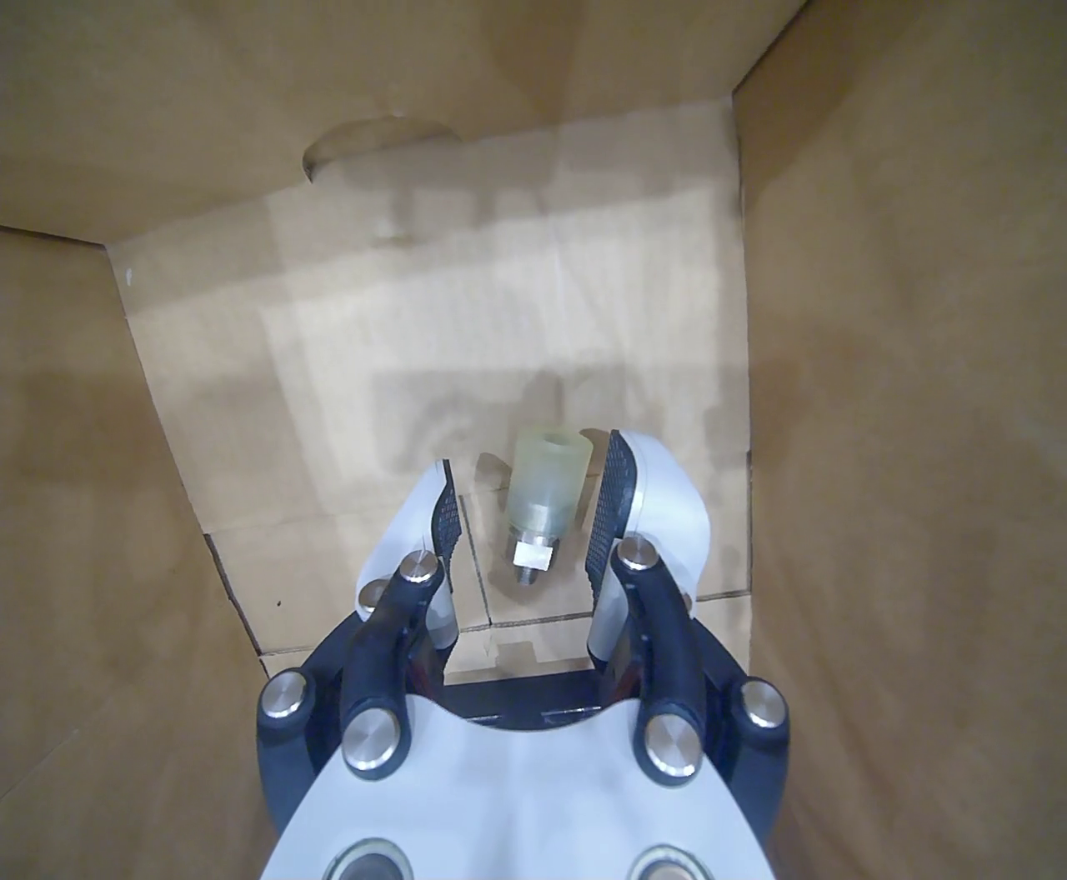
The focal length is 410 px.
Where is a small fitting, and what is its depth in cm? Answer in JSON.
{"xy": [543, 509], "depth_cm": 13.8}
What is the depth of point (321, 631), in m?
0.179
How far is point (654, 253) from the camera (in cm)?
14.1
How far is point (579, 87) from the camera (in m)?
0.114
